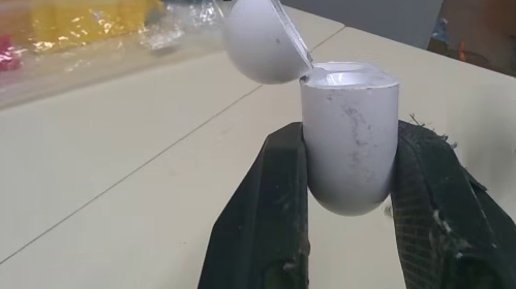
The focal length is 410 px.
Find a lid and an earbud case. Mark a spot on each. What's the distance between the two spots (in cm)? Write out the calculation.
Lid: pixel (261, 40), depth ≈ 8.8 cm
Earbud case: pixel (350, 141), depth ≈ 7.8 cm
Gap across the image ≈ 2.8 cm
Depth gap = 8.8 - 7.8 = 1.0 cm
Total distance = √(gap across the image² + depth gap²) = √(2.8² + 1.0²) = 3.0 cm
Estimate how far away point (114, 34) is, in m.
0.446
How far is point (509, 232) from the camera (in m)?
0.062
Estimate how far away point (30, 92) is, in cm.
35.0
